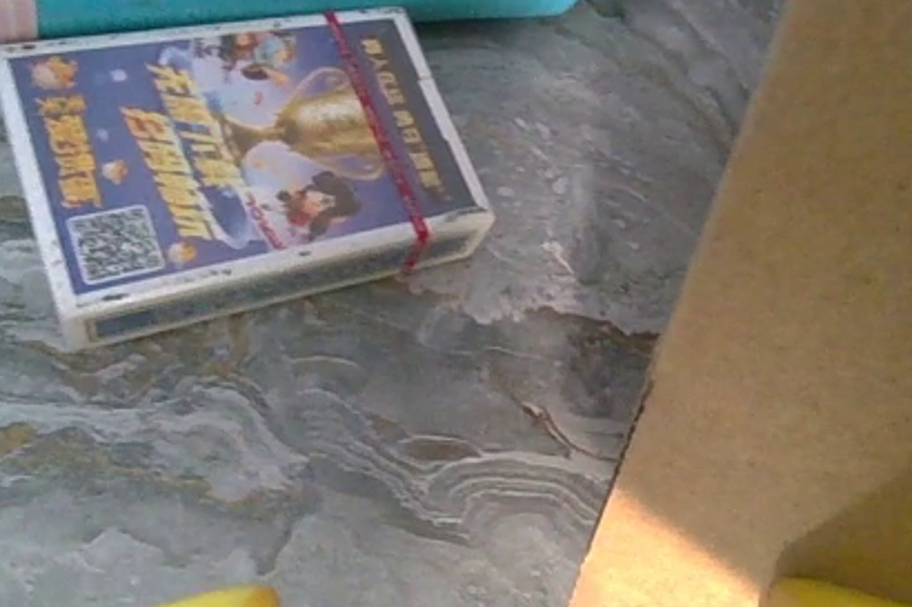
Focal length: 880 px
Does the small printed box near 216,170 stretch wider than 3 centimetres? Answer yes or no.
Yes.

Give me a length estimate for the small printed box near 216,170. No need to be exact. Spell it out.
Nine centimetres.

